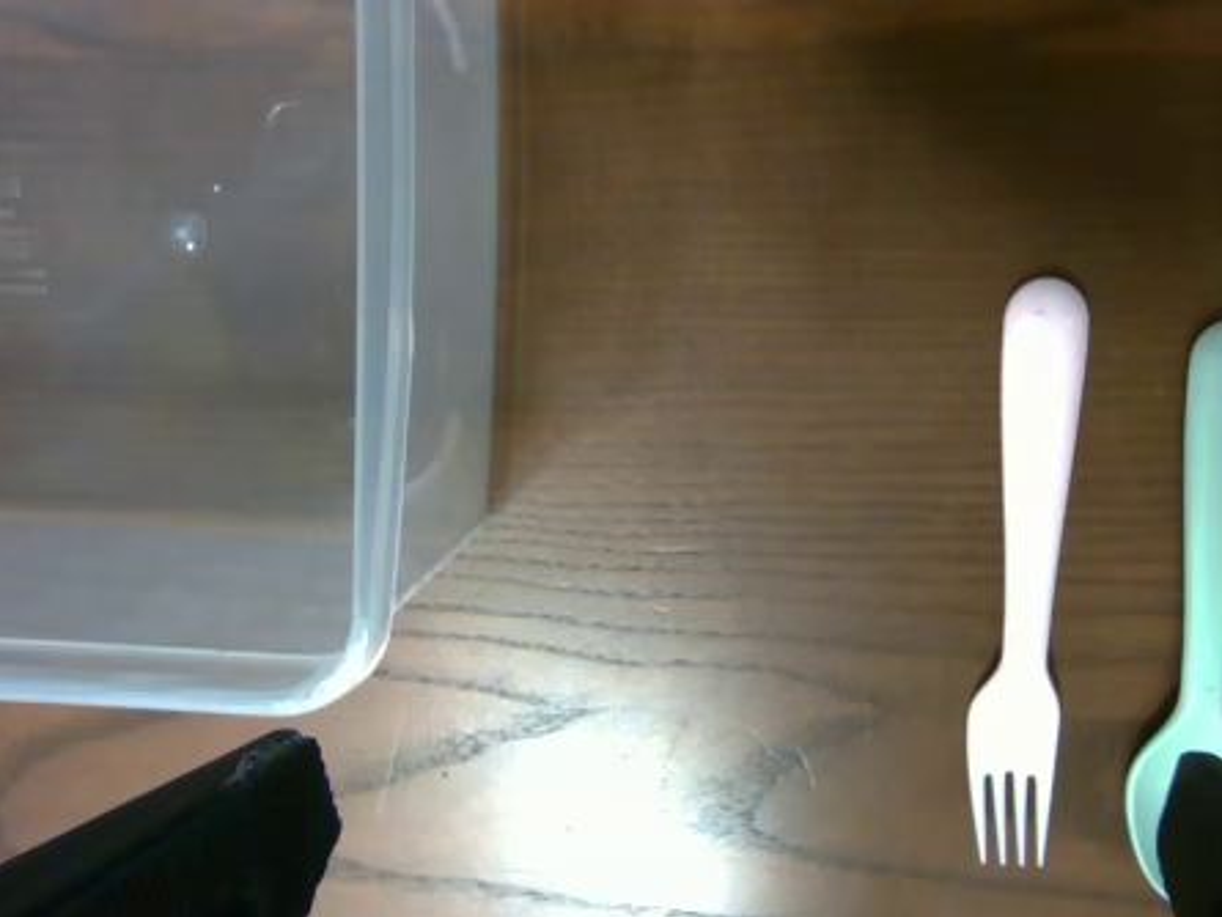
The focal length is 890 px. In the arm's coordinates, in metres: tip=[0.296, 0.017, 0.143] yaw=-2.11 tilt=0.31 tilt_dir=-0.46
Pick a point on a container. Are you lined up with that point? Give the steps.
Container: pixel (182, 179)
Where the gripper would land: (750, 548)
Gap right in the image ≈ -0.156 m
Gap up in the image ≈ 0.100 m
Image right, in the arm's axes = (cos(yaw), sin(yaw)) = (cos(-2.11), sin(-2.11)) = (-0.513, -0.858)
Image up, in the arm's axes = (-sin(yaw), cos(yaw)) = (0.858, -0.513)
Move = gap right × image right + gap up × image up = -0.156 × (-0.513, -0.858) + 0.100 × (0.858, -0.513) = (0.166, 0.083) m
Goal = tip + move = (0.296, 0.017) + (0.166, 0.083) = (0.462, 0.100) m
Distance to move = √(0.166² + 0.083²) = 0.186 m
Lined up (within 0.02 m)? 0.186 ≥ 0.02, so no
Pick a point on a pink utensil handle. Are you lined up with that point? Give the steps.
Pink utensil handle: pixel (1050, 311)
Where the gripper would land: (750, 548)
Gap right in the image ≈ 0.078 m
Gap up in the image ≈ 0.065 m
Image right, in the arm's axes = (cos(yaw), sin(yaw)) = (cos(-2.11), sin(-2.11)) = (-0.513, -0.858)
Image up, in the arm's axes = (-sin(yaw), cos(yaw)) = (0.858, -0.513)
Move = gap right × image right + gap up × image up = 0.078 × (-0.513, -0.858) + 0.065 × (0.858, -0.513) = (0.016, -0.100) m
Goal = tip + move = (0.296, 0.017) + (0.016, -0.100) = (0.312, -0.083) m
Distance to move = √(0.016² + (-0.100)²) = 0.101 m
Lined up (within 0.02 m)? 0.101 ≥ 0.02, so no
